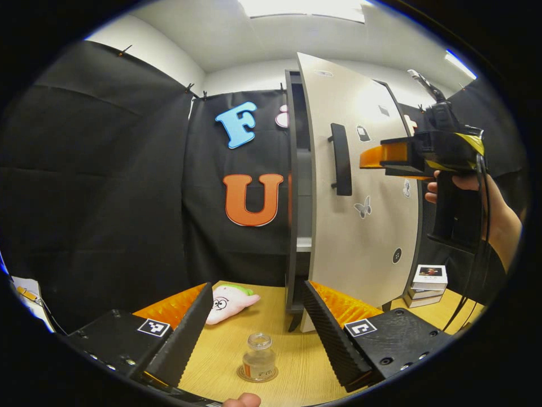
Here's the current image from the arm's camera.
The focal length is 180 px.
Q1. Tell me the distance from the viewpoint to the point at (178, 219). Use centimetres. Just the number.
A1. 84.5

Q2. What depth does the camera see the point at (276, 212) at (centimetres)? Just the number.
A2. 86.4

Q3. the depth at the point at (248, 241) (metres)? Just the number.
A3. 0.875

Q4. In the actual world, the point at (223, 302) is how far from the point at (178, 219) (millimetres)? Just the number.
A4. 558

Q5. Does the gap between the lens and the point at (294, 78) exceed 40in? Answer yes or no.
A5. no

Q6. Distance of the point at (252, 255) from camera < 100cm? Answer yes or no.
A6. yes

